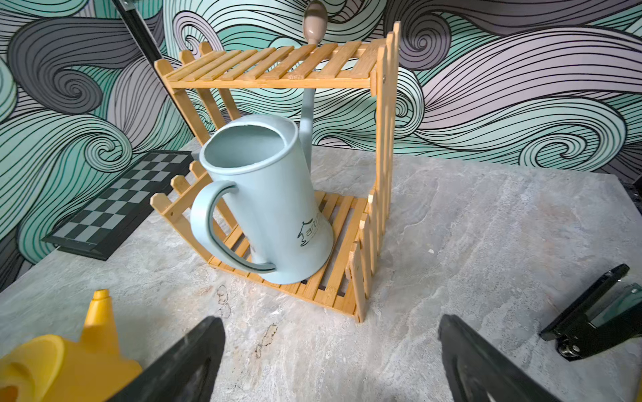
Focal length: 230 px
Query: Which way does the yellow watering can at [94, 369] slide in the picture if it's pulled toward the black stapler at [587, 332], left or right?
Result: right
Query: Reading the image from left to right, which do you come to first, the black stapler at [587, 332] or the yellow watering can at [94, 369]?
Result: the yellow watering can
